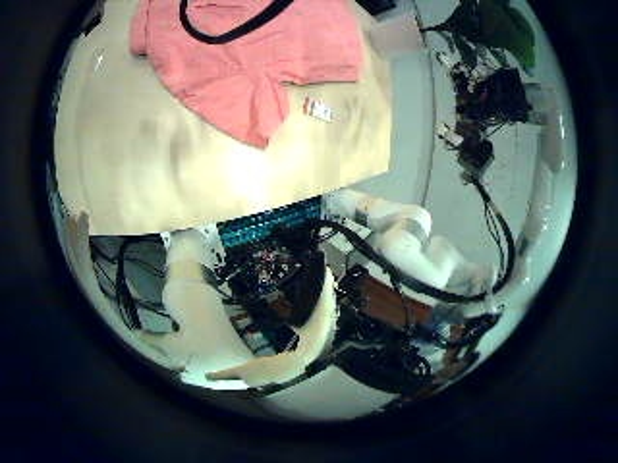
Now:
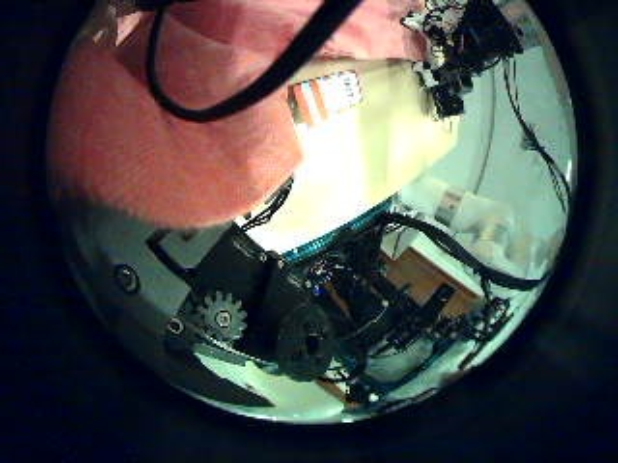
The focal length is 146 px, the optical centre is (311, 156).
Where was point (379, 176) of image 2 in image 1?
[299, 178]
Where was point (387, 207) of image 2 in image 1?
[316, 212]
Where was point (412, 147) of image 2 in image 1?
[329, 163]
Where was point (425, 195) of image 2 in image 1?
[345, 202]
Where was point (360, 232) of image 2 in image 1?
[294, 230]
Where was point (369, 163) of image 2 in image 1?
[290, 166]
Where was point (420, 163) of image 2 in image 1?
[340, 177]
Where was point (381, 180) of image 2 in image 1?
[301, 181]
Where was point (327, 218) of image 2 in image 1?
[258, 199]
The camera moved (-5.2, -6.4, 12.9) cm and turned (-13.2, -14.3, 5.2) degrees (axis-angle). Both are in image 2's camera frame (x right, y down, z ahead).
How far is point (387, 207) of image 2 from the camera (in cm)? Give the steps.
In image 1: (316, 212)
Lens distortion: too large to triangulate
Depth by eye ≈ 35.3 cm
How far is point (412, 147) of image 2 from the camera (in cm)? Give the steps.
In image 1: (329, 163)
Lens distortion: too large to triangulate
Depth by eye ≈ 25.7 cm
